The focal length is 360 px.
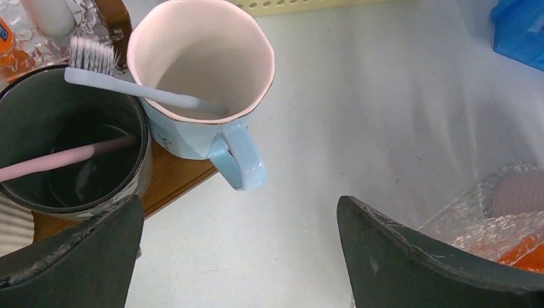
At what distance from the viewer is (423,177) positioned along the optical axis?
0.379 meters

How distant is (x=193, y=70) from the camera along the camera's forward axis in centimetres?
26.6

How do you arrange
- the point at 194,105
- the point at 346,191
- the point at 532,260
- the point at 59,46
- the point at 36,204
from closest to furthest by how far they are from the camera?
the point at 36,204 < the point at 194,105 < the point at 59,46 < the point at 532,260 < the point at 346,191

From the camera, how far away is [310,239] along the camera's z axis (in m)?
0.331

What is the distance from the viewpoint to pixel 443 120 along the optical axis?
0.406m

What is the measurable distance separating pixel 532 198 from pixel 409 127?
0.407 ft

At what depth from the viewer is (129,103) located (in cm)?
22.0

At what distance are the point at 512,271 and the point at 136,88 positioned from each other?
15.6cm

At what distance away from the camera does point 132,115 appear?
0.791ft

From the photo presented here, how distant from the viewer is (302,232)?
0.331 meters

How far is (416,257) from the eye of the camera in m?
0.086

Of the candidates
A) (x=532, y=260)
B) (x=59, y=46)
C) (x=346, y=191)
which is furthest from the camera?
(x=346, y=191)

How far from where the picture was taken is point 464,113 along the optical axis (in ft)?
1.362

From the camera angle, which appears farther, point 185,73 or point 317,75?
point 317,75

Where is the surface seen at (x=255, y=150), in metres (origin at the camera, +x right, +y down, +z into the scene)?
(-0.010, -0.002, 0.206)

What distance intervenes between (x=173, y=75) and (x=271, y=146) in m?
0.121

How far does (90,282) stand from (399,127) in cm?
35.2

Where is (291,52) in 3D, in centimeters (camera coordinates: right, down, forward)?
(2.0, -10.7, 38.4)

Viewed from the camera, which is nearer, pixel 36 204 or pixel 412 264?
pixel 412 264

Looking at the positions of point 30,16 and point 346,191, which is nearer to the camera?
point 30,16

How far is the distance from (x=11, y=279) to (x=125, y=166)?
236 millimetres

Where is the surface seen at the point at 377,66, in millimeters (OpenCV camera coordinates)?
(115, -95, 405)

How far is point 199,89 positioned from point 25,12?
14.1 cm
